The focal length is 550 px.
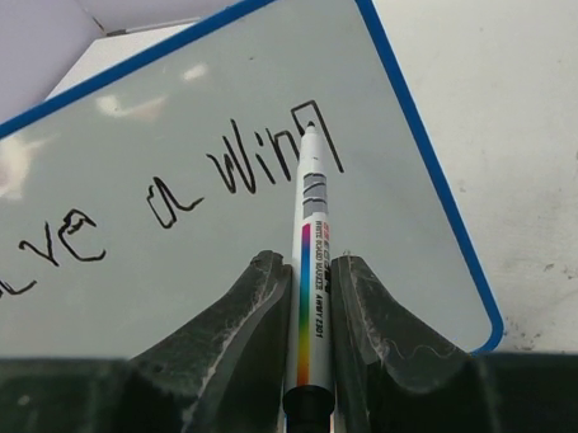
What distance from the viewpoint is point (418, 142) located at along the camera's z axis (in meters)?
0.23

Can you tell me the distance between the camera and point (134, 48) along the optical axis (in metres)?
0.83

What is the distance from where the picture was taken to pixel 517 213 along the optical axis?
1.156ft

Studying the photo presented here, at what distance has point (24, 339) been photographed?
0.31m

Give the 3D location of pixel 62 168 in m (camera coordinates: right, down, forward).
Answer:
(-0.105, -0.023, 0.262)

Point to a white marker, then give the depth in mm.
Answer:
(309, 262), 140 mm

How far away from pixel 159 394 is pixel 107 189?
239 mm

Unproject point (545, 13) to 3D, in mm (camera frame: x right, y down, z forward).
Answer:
(226, -179, 465)

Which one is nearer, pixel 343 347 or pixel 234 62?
pixel 343 347

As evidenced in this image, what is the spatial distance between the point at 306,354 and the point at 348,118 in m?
0.14

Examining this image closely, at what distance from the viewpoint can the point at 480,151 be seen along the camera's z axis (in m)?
0.40

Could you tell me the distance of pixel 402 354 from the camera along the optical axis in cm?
7.8

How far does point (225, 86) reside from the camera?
0.24 metres

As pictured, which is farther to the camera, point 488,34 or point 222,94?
point 488,34

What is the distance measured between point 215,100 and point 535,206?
0.23 meters

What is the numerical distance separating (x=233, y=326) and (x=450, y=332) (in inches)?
8.45

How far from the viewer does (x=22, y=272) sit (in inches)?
11.46

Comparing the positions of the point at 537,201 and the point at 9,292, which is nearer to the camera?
the point at 9,292
